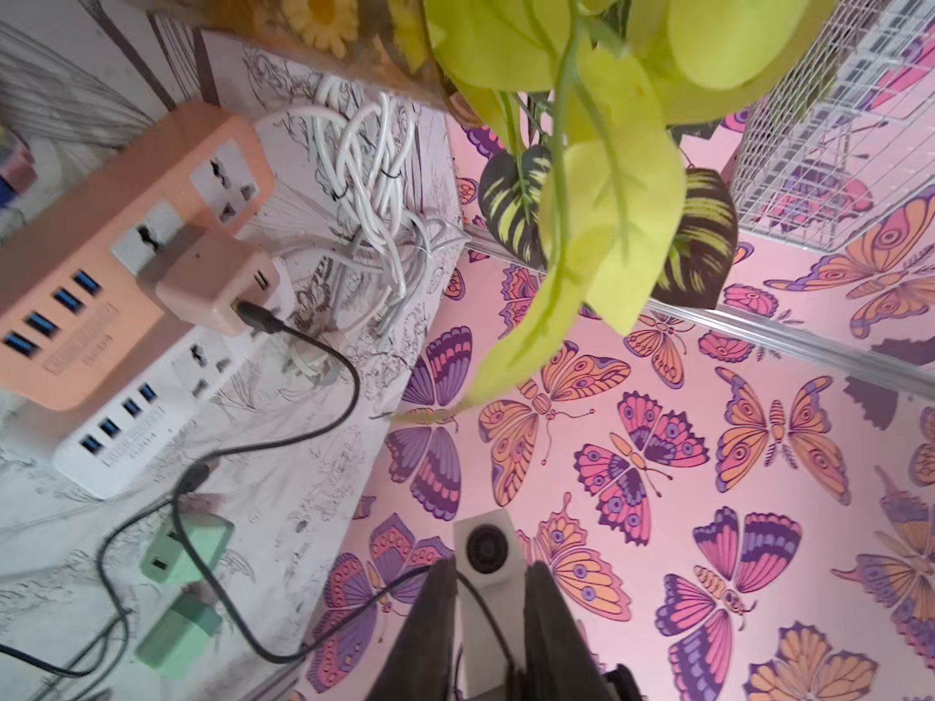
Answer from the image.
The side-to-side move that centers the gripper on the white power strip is 193mm to the left.
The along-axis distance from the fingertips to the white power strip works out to 98mm.
